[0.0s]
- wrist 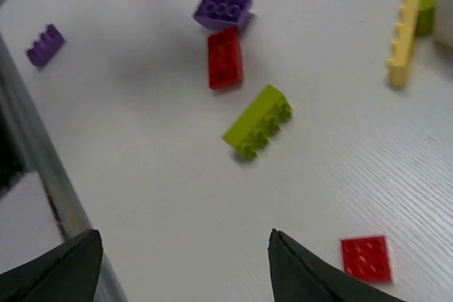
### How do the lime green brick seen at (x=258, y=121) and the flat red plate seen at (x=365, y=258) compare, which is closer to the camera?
the flat red plate

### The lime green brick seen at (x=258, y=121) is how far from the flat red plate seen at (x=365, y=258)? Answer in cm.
14.2 cm

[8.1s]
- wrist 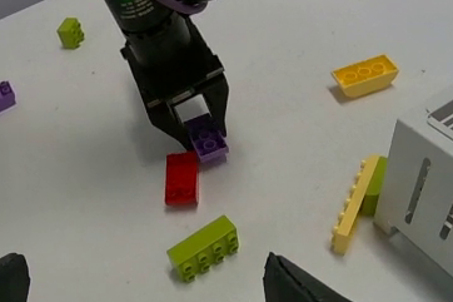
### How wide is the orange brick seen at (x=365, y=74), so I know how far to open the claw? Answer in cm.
3.9 cm

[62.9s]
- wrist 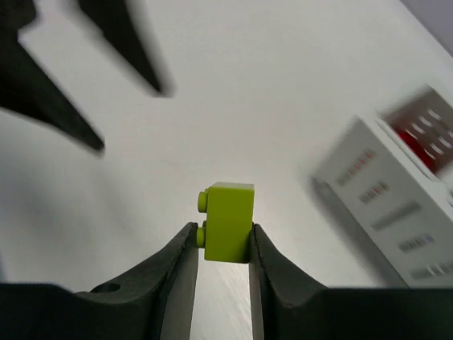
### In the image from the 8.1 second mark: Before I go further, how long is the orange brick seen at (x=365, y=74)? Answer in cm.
7.1 cm

